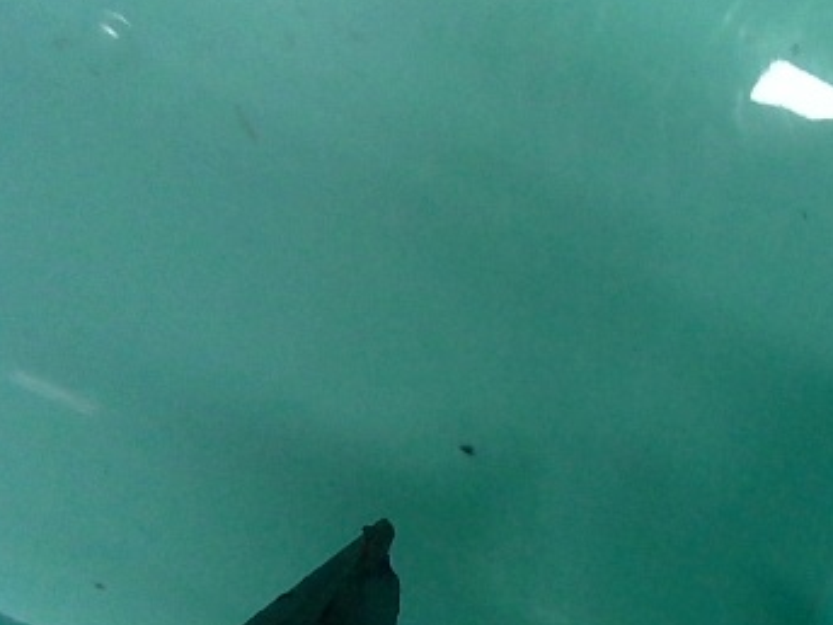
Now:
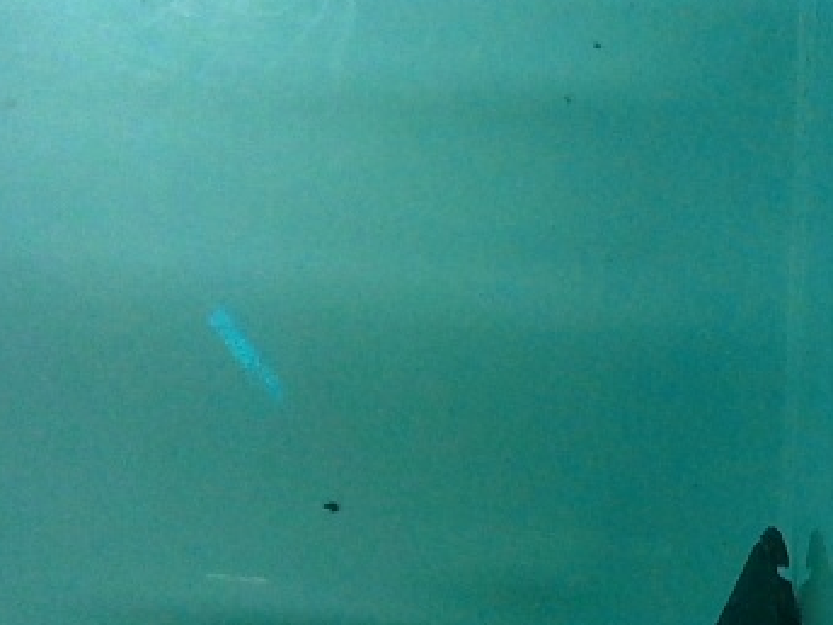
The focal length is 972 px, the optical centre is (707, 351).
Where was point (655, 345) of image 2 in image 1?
[662, 450]
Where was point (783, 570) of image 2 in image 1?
on the gripper
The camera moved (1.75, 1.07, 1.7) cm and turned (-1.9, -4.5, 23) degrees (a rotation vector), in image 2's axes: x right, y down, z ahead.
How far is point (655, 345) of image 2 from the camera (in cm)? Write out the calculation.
In image 1: (662, 450)
Lens distortion: small
With the camera's turn undone = (662, 450) rotated by (1.9, 4.5, -23) degrees = (772, 413)
Parallax in x = 772 - 655 = 117 px
Pixels from centre = 772 - 707 = 65 px
Depth = (focal length * move right - pixels from centre * move ahead) / parallax = (972 * 1.75 - 65 * 1.7) / 117 = (1701 - 110.5) / 117 = 1590.5 / 117 = 13.6 cm
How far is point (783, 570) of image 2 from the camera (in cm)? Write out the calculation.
In image 1: it moves with the camera, so can't triangulate
Estimated depth ~ 9.1 cm
